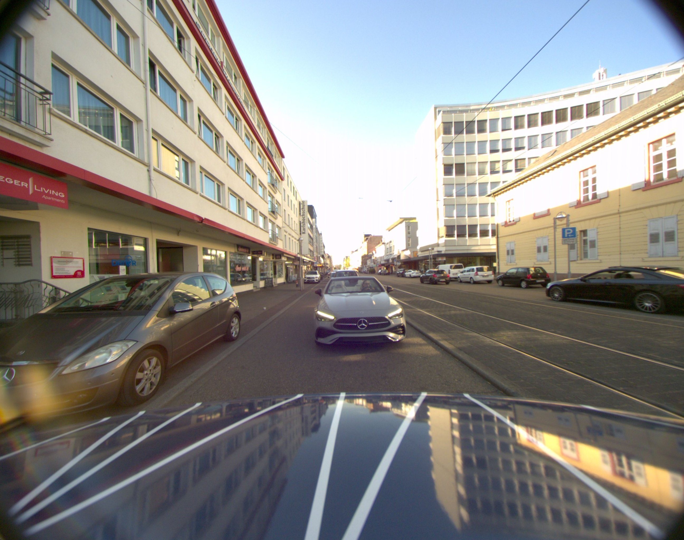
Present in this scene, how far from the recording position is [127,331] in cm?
292

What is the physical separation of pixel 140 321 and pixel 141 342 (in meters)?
0.32

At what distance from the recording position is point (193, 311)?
4.18m

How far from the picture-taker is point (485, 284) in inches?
844

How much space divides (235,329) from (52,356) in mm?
3124

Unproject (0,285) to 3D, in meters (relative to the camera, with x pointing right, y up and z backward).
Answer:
(-7.38, -0.27, -5.16)

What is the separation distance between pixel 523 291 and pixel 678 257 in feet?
20.6

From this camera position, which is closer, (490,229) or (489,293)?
(489,293)

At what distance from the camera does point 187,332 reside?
3788 millimetres

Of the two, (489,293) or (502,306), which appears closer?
(502,306)

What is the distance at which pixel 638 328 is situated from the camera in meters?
5.81

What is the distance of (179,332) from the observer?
3.57m

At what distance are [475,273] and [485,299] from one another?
37.0ft

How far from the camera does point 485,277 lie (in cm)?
2122

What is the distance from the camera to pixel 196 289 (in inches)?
169

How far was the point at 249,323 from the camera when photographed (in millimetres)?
8005

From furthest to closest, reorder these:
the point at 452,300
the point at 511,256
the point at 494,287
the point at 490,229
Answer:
the point at 490,229 → the point at 511,256 → the point at 494,287 → the point at 452,300

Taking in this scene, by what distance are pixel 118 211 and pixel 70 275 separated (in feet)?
6.17

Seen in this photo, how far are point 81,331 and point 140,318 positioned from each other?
0.54 meters

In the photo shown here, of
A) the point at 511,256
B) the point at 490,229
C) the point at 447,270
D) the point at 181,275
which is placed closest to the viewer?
the point at 181,275

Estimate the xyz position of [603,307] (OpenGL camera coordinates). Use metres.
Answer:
(10.00, -1.32, -9.23)

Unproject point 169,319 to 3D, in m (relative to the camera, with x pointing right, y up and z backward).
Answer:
(-2.46, -0.65, -3.39)

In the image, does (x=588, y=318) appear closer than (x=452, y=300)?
Yes
